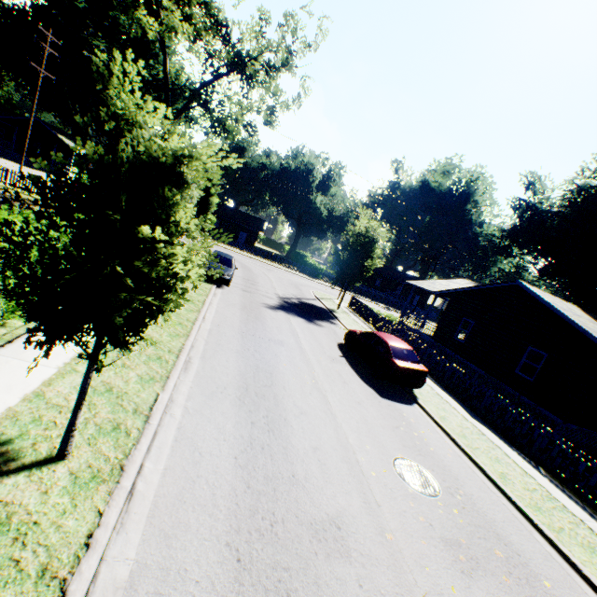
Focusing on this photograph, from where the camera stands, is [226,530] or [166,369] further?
[166,369]

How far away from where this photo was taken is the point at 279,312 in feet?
56.0

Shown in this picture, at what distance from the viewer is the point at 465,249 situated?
73750 millimetres

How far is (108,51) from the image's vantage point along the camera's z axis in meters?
44.7

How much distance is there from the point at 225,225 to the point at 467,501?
5198cm

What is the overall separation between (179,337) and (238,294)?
8.64 metres

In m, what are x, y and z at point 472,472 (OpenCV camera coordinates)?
(4.84, 4.84, 8.30)

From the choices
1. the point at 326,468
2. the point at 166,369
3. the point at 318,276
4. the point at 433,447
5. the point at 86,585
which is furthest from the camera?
the point at 318,276

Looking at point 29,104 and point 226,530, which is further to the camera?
point 29,104

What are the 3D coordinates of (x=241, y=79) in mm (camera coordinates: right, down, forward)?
(-4177, -15927, 21734)

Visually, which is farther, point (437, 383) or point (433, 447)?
point (437, 383)

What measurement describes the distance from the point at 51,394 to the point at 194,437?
8.34ft

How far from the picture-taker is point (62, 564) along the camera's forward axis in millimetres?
3090

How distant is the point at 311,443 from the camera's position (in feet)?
22.2

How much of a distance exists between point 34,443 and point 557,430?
18552mm

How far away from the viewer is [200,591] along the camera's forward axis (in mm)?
3410

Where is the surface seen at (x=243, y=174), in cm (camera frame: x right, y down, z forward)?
(-1296, -2935, 7088)

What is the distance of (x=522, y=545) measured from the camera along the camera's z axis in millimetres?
6238

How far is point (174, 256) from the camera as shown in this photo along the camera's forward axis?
4145mm

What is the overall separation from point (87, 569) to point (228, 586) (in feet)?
5.11

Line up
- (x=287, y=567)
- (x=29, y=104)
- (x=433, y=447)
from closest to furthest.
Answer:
(x=287, y=567)
(x=433, y=447)
(x=29, y=104)

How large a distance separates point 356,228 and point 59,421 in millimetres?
22985

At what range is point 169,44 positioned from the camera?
4941 centimetres
